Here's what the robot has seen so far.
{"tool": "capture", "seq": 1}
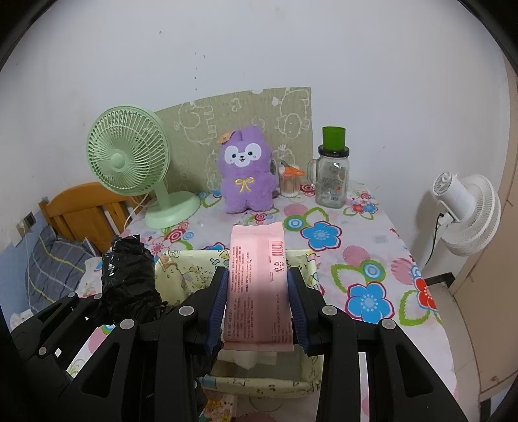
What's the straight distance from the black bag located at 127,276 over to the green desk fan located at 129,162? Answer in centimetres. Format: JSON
{"result_cm": 33.1}
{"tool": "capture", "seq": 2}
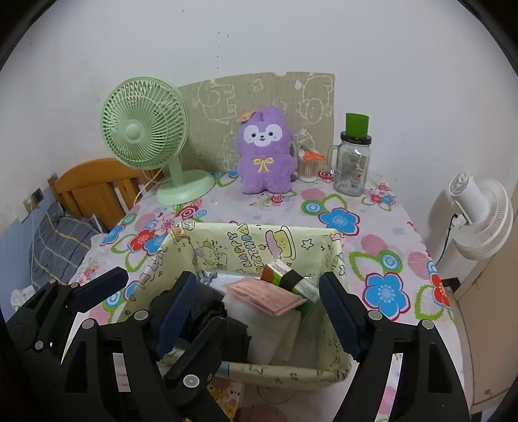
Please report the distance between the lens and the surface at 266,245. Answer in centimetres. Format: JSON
{"result_cm": 22.5}
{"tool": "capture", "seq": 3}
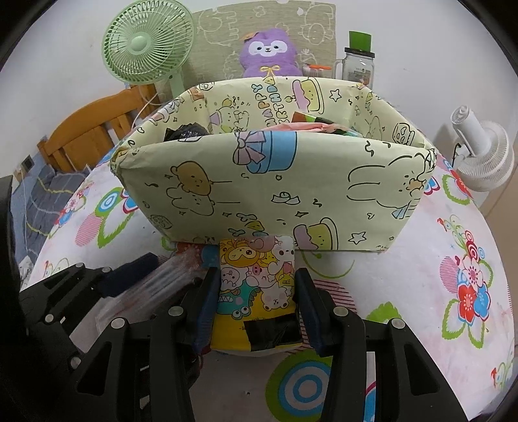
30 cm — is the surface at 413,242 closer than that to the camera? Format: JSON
{"result": true}
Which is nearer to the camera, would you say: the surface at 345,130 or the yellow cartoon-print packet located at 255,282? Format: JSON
{"result": "yellow cartoon-print packet located at 255,282"}
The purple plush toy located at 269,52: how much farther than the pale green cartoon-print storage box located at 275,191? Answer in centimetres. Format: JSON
{"result_cm": 22.8}
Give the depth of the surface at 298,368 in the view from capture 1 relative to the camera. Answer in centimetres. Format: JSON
{"result_cm": 18.4}
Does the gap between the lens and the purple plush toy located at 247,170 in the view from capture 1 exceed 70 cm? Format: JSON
{"result": false}
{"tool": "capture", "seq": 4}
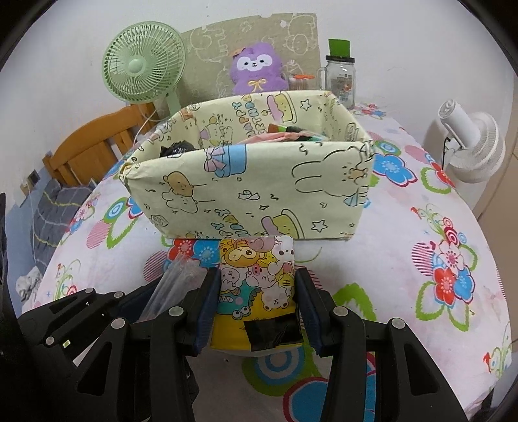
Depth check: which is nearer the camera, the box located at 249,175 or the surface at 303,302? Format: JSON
{"result": "surface at 303,302"}
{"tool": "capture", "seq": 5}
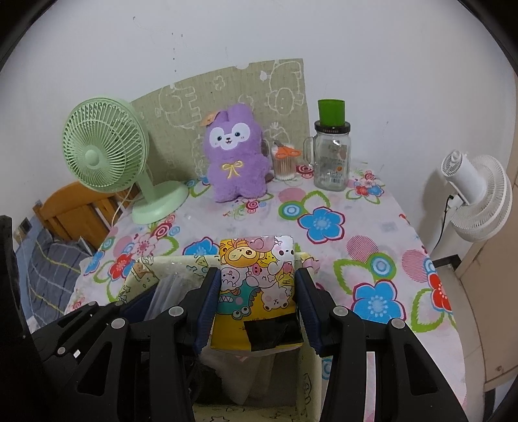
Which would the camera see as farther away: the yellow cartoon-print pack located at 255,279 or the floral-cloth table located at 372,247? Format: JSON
{"result": "floral-cloth table"}
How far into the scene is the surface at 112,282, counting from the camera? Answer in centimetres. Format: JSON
{"result_cm": 30.4}
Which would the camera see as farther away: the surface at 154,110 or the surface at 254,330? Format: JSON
{"result": "surface at 154,110"}
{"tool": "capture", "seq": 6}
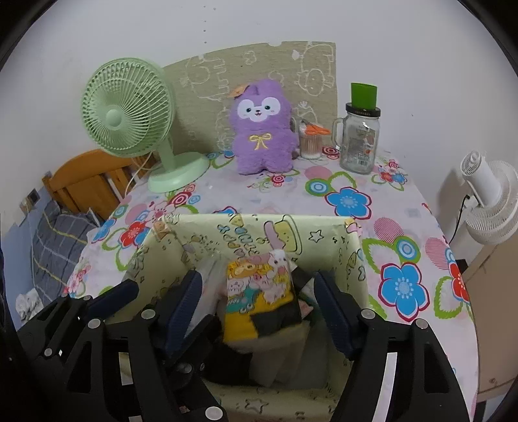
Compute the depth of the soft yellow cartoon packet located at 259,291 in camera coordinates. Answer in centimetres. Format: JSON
{"result_cm": 13.1}
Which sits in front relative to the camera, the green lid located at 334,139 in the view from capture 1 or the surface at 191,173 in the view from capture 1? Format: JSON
{"result": "green lid located at 334,139 in the view from capture 1"}
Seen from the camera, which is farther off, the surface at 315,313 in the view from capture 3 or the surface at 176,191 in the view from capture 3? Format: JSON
{"result": "surface at 176,191 in the view from capture 3"}
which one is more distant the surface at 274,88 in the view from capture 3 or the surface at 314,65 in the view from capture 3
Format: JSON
{"result": "surface at 314,65 in the view from capture 3"}
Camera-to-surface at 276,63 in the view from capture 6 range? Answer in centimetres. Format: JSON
{"result_cm": 35.1}
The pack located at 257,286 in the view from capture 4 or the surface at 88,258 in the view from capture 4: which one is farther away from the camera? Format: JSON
{"result": "surface at 88,258 in the view from capture 4"}
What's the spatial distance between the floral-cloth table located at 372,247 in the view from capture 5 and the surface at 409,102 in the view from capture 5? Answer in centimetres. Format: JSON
{"result_cm": 43.9}
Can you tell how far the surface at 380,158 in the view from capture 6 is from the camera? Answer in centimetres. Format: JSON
{"result_cm": 41.2}
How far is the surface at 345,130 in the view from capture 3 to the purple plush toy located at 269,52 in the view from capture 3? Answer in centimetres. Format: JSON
{"result_cm": 35.2}
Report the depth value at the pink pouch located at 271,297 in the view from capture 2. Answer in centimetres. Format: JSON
{"result_cm": 18.0}
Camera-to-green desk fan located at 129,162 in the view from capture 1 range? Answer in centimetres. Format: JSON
{"result_cm": 33.1}
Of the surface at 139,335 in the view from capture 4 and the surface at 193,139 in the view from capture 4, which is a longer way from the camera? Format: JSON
{"result": "surface at 193,139 in the view from capture 4"}
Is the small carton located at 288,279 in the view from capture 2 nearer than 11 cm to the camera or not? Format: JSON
{"result": false}
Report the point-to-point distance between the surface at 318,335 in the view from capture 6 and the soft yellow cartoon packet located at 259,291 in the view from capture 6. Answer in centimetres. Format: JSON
{"result_cm": 9.6}
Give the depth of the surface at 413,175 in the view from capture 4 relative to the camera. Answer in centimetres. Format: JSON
{"result_cm": 21.7}
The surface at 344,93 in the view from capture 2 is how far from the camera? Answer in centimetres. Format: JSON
{"result_cm": 40.1}
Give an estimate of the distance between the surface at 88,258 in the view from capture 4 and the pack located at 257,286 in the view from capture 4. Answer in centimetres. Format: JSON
{"result_cm": 25.8}
